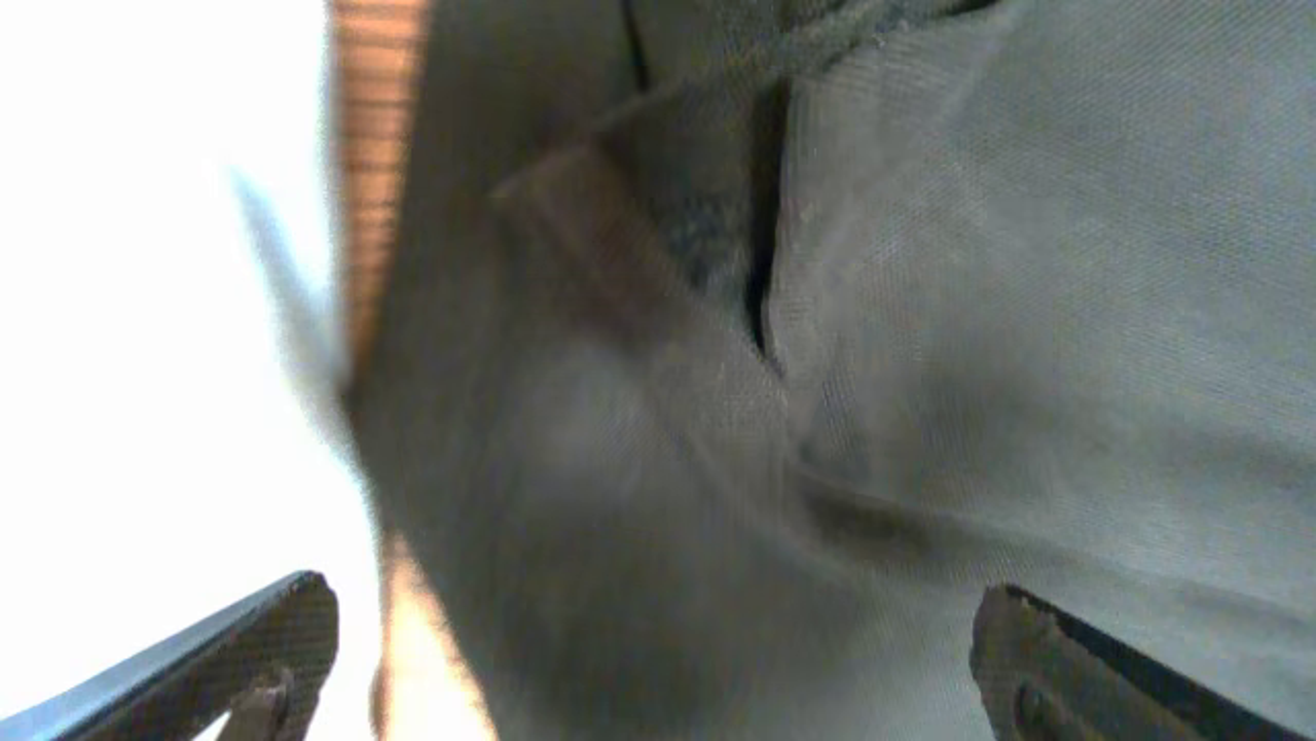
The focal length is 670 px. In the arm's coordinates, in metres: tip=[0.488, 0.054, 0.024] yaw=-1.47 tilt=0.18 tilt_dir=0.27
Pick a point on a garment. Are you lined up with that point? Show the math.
Garment: at (720, 480)
Spot straight below the gripper: (659, 514)
Error right in the image ≈ 0.011 m
Error up in the image ≈ 0.008 m
Image right, in the arm's axes = (cos(yaw), sin(yaw)) = (cos(-1.47), sin(-1.47)) = (0.101, -0.995)
Image up, in the arm's axes = (-sin(yaw), cos(yaw)) = (0.995, 0.101)
Move = error right * image right + error up * image up = 0.011 * (0.101, -0.995) + 0.008 * (0.995, 0.101) = (0.009, -0.010) m
Target = tip + move = (0.488, 0.054) + (0.009, -0.010) = (0.497, 0.044) m
Length of the move = sqrt(0.009^2 + (-0.010)^2) = 0.013 m
Lined up (within 0.02 m)? 0.013 < 0.02, so yes
